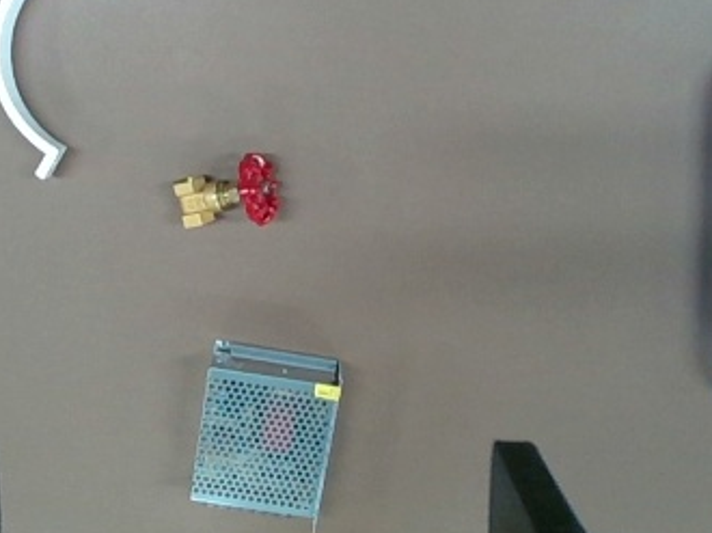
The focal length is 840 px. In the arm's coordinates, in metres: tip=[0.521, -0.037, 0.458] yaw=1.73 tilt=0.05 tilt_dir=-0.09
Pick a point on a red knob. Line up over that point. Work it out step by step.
Red knob: at (257, 184)
Where the gripper would land: (290, 171)
Gap right in the picture ≈ -0.022 m
Gap up in the picture ≈ -0.004 m
Picture right, in the arm's axes = (cos(yaw), sin(yaw)) = (cos(1.73), sin(1.73)) = (-0.159, 0.987)
Picture up, in the arm's axes = (-sin(yaw), cos(yaw)) = (-0.987, -0.159)
Move = gap right × picture right + gap up × picture up = -0.022 × (-0.159, 0.987) + (-0.004) × (-0.987, -0.159) = (0.007, -0.021) m
New position = tip + move = (0.521, -0.037) + (0.007, -0.021) = (0.528, -0.058) m
Length of the move = √(0.007² + (-0.021)²) = 0.022 m
Lined up to begin with (within 0.02 m)? 0.022 ≥ 0.02, so no
